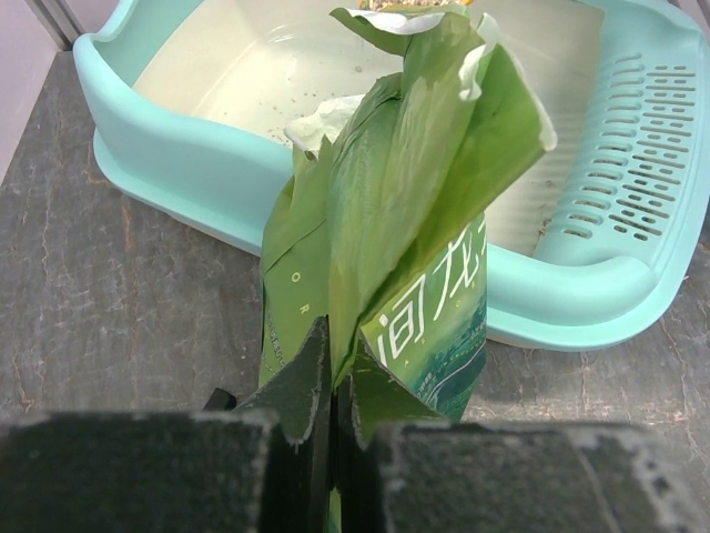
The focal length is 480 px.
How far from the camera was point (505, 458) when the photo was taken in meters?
0.033

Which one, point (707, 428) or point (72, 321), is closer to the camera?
point (707, 428)

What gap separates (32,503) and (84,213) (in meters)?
0.518

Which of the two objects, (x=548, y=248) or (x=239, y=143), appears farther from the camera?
(x=548, y=248)

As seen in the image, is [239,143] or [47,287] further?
[47,287]

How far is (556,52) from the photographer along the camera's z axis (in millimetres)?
450

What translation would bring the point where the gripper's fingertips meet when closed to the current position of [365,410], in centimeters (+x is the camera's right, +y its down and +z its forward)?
(0.7, 0.5, -6.9)

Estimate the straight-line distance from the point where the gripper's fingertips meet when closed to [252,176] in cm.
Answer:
18.0

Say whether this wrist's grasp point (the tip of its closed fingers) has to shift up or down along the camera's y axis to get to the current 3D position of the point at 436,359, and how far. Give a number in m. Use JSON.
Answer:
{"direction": "down", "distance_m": 0.022}

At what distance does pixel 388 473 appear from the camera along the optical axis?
0.034 meters

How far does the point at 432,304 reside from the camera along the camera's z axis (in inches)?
7.79

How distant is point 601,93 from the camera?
0.378 m

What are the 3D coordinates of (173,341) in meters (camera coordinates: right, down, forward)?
(-0.157, 0.065, 0.409)

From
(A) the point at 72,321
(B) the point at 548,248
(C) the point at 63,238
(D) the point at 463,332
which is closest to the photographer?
(D) the point at 463,332

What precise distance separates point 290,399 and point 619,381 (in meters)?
0.361

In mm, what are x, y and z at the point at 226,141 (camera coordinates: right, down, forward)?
(-80, -78, 296)

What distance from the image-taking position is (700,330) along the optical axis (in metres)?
0.383

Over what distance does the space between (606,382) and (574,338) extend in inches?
4.31

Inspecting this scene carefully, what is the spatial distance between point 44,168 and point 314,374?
0.541 m

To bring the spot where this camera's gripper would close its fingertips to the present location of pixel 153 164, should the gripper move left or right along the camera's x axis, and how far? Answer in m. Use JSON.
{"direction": "left", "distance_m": 0.140}

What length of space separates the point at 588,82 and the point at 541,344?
0.884ft

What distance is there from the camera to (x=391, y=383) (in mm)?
94

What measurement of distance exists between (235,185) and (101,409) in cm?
22.6

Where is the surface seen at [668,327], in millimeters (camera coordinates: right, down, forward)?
(250, 48, 386)

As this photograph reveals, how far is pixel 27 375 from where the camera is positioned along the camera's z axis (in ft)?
1.326

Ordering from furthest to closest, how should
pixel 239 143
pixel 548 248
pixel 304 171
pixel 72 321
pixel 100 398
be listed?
1. pixel 72 321
2. pixel 100 398
3. pixel 548 248
4. pixel 239 143
5. pixel 304 171

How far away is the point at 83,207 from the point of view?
481 mm
